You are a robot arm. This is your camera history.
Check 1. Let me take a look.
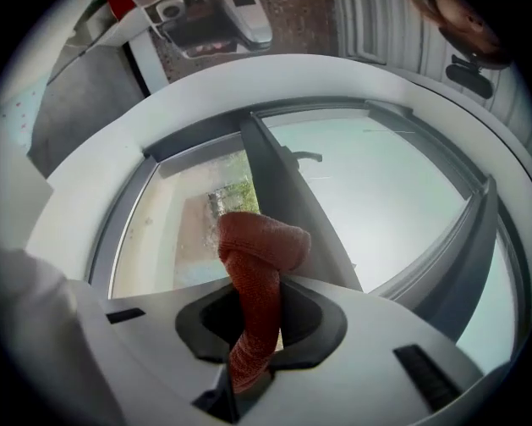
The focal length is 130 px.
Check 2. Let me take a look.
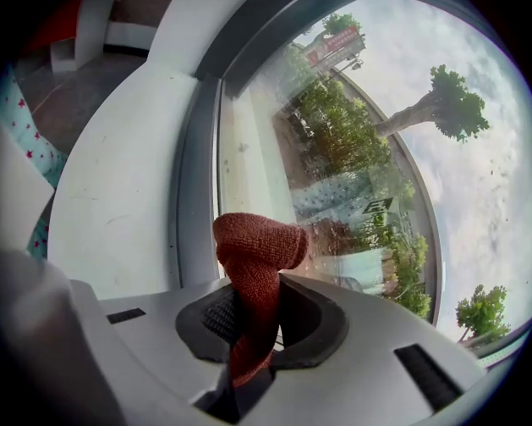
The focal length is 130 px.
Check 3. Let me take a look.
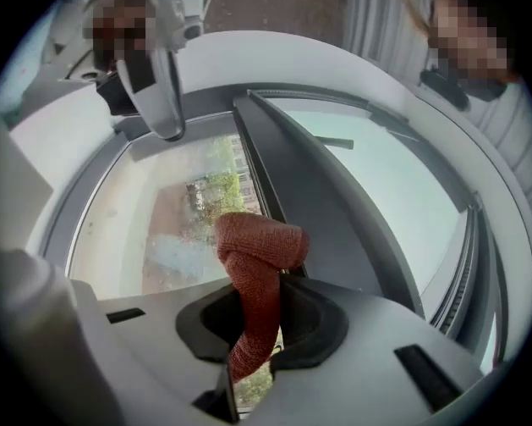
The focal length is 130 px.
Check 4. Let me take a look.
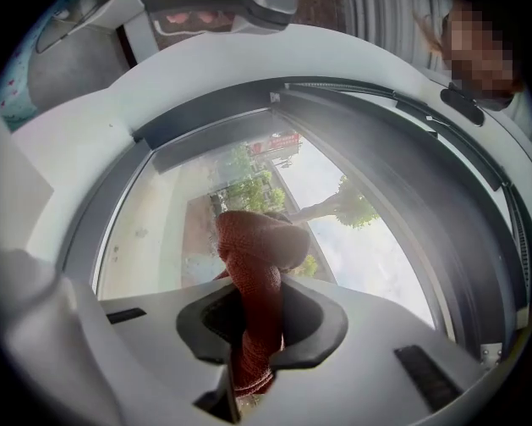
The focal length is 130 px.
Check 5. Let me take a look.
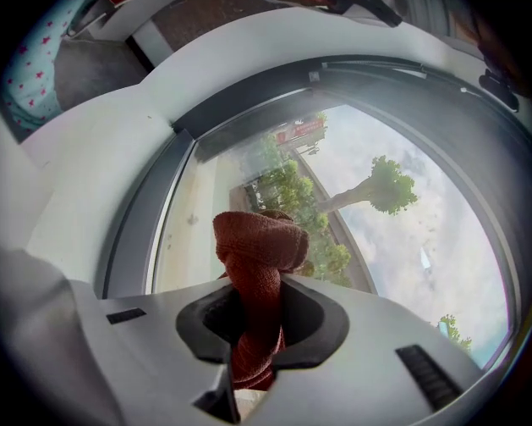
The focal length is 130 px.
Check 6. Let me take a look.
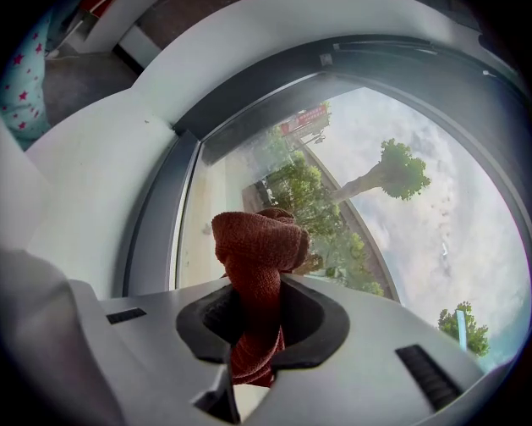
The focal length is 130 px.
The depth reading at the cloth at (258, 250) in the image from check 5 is 8 cm.
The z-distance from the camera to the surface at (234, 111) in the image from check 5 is 45 cm.
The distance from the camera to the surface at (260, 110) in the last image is 42 cm.
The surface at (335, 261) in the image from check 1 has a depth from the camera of 15 cm.
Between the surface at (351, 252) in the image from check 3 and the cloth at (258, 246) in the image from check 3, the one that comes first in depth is the cloth at (258, 246) in the image from check 3.
